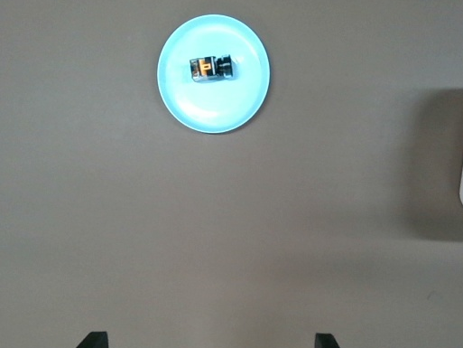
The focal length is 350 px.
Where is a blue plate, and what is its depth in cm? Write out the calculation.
Pixel: (216, 107)
Opposite edges: (173, 33), (254, 114)
Size in pixels = √((254 - 173)² + (114 - 33)²) = 115 px
Real size ≈ 18.4 cm
Distance = focal length · real size / size in pixels = 350 · 18.4 / 115 = 56.0 cm
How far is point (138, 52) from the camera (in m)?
0.590
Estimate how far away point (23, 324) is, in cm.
69.7
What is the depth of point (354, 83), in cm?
58.0
